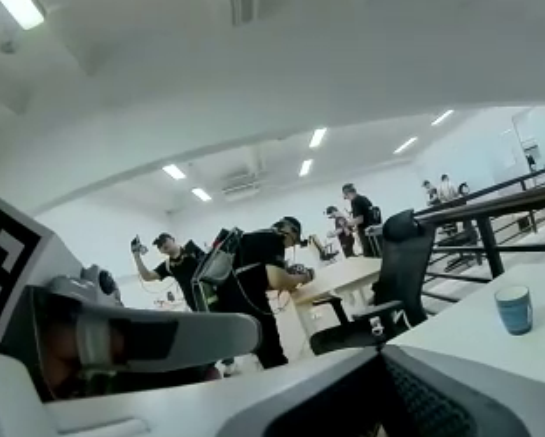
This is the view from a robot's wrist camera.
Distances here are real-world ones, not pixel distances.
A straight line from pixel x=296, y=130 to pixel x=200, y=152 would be 0.9 m long.
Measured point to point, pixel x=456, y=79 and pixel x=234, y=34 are 2.6 m apart.
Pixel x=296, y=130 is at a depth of 2.6 m.
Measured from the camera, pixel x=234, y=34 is 2.5 m away.
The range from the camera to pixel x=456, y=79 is 2.5 m.
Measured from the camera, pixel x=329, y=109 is 2.6 m away.
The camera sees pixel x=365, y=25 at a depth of 2.5 m.
